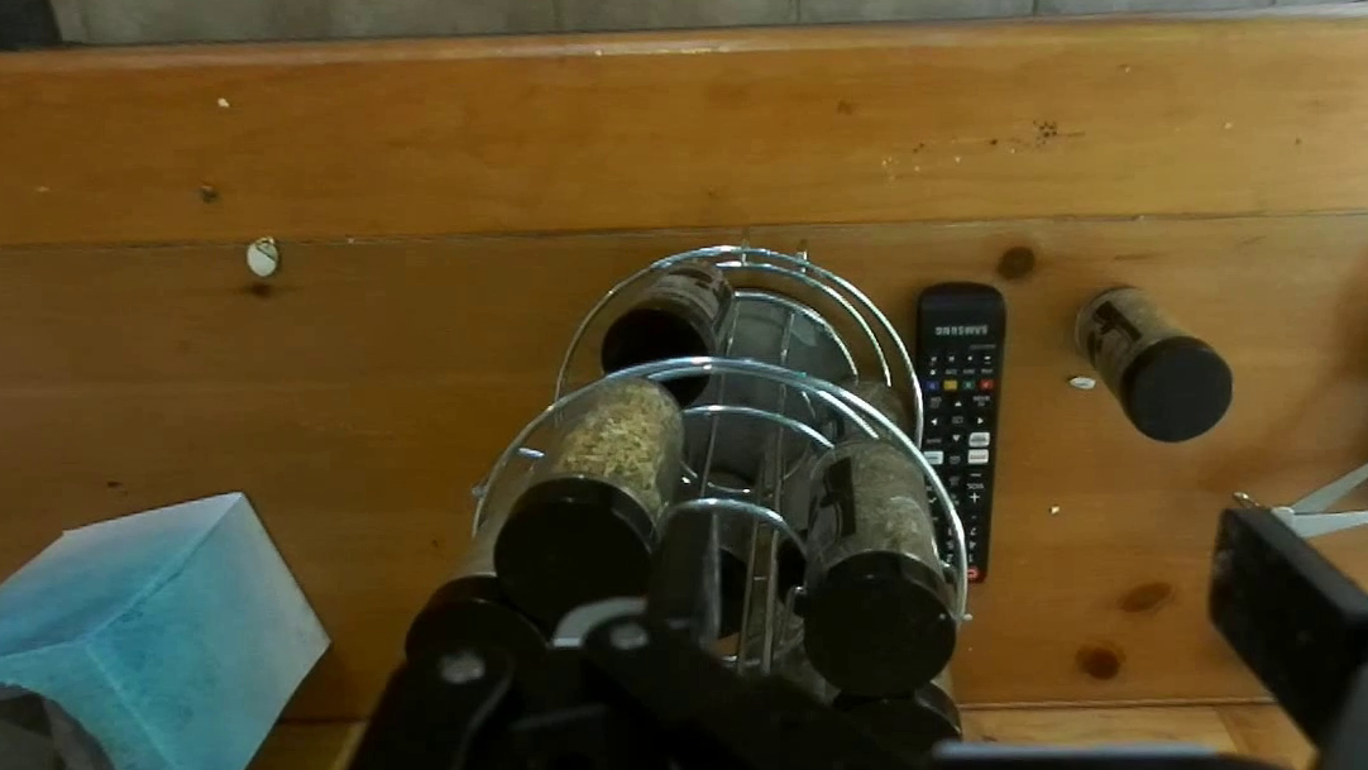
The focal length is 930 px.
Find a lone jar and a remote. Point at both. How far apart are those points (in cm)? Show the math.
Lone jar: pixel (1152, 364), depth: about 38.3 cm
Remote: pixel (962, 410), depth: about 46.4 cm
Offset in the image plane: about 6.6 cm
Depth offset = 46.4 - 38.3 = 8.1 cm
Total distance = sqrt(offset in the image plane^2 + depth offset^2) = sqrt(6.6^2 + 8.1^2) = 10.4 cm
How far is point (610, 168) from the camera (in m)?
0.43
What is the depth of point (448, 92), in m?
0.42
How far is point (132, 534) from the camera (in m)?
0.48
